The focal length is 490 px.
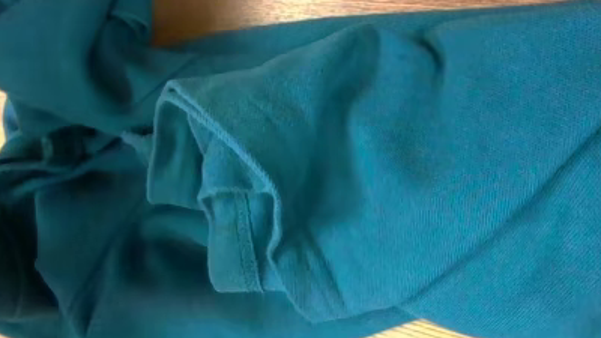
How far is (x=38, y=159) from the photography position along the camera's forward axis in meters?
0.297

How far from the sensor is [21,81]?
0.885ft

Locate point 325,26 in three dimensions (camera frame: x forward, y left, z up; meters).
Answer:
(0.259, -0.014, 0.074)

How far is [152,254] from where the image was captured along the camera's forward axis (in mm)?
287

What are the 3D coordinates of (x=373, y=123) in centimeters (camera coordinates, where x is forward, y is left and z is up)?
(19.0, -2.9, 1.7)

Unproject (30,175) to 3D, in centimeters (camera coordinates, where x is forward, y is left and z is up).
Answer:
(30.5, 15.7, -0.4)

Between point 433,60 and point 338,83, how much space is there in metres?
0.039

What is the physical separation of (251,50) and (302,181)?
0.109m

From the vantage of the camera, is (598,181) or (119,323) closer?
(598,181)

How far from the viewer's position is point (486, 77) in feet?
0.590

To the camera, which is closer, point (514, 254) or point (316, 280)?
point (514, 254)

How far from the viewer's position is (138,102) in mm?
272

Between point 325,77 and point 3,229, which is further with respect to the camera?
point 3,229

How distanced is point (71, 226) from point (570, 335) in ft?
0.882

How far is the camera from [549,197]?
0.165 meters

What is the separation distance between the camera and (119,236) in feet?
0.965

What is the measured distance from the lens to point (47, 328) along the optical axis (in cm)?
30.6

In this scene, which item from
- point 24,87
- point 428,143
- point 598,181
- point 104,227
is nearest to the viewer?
point 598,181

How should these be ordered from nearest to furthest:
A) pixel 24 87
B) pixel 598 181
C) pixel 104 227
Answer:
pixel 598 181, pixel 24 87, pixel 104 227

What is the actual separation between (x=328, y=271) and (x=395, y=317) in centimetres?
6.7

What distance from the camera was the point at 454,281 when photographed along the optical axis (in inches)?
7.01

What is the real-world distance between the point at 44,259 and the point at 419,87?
236 mm

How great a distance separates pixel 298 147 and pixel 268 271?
0.053m
